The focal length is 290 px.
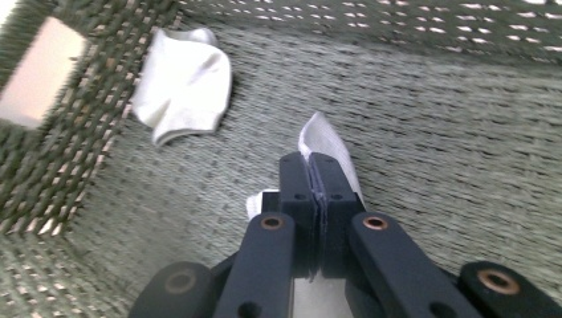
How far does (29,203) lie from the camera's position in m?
0.227

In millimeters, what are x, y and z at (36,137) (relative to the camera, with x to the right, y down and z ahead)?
(-185, -16, 216)

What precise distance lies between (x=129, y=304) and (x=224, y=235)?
0.274ft

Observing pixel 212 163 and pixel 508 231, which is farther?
pixel 212 163

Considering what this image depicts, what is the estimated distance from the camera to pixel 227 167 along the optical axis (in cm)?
22.8

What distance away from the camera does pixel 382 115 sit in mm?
201

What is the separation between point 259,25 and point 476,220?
22.6 centimetres

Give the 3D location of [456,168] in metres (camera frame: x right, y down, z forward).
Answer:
(0.109, 0.007, 0.176)

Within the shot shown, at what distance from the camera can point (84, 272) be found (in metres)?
0.219

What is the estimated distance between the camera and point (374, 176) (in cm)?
19.1

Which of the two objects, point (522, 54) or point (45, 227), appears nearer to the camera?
point (522, 54)

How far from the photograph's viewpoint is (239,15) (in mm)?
264

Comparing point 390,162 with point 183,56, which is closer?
point 390,162

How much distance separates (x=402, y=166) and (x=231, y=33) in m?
0.192

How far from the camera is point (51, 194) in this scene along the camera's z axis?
23.9 cm

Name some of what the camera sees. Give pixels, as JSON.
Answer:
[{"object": "cloth", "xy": [325, 151]}]

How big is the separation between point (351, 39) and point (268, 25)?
78 millimetres

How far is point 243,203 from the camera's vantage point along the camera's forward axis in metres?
0.215
